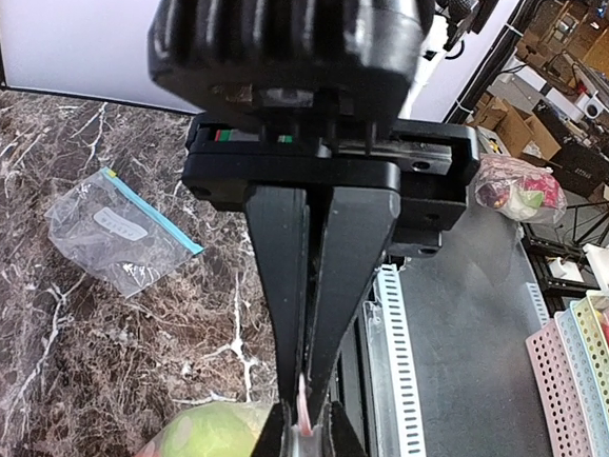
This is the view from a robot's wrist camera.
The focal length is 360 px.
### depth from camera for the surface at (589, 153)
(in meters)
about 2.599 m

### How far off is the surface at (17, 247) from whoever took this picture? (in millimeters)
about 366 mm

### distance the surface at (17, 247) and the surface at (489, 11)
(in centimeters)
about 66.2 cm

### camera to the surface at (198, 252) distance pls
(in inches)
about 18.1 in

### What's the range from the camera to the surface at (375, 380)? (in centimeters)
about 42.6 cm

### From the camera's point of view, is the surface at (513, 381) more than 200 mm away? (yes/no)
yes

